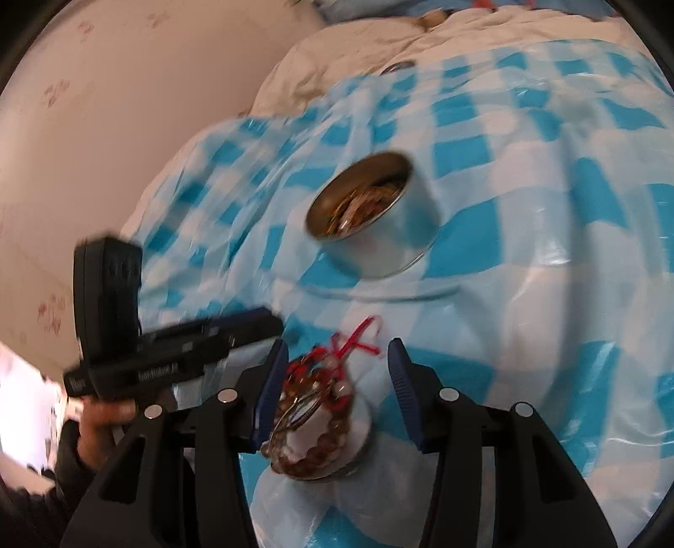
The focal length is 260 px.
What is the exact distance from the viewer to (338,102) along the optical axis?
433 millimetres

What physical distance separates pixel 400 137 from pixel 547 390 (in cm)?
30.2

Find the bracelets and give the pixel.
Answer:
[320,405]

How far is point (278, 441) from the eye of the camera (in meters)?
0.142

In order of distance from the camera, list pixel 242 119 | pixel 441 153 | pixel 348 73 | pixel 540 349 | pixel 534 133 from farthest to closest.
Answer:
1. pixel 348 73
2. pixel 242 119
3. pixel 441 153
4. pixel 534 133
5. pixel 540 349

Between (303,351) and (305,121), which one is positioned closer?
(303,351)

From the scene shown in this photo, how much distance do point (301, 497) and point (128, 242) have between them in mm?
220

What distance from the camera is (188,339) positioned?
131 millimetres

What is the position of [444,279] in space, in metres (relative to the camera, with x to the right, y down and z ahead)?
(0.063, -0.002, 0.146)

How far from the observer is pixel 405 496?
0.089 metres

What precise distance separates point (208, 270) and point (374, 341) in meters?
0.315

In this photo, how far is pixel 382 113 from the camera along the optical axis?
34.2 centimetres

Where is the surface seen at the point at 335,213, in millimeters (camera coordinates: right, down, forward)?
(-3, -61, 223)

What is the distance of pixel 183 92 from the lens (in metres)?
0.637

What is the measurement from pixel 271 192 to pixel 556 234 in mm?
337

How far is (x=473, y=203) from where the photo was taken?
0.157 meters

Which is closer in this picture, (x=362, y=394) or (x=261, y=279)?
(x=362, y=394)

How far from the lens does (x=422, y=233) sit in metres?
0.168
